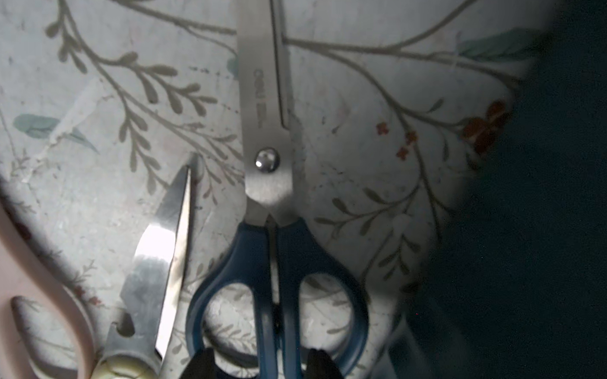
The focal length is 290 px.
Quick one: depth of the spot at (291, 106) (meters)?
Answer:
0.089
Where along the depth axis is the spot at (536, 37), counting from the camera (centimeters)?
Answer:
9.3
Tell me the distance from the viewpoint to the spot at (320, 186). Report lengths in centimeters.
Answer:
9.9
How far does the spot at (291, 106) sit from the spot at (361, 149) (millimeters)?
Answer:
26
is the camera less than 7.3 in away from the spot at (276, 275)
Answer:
yes
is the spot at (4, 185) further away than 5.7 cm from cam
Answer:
yes
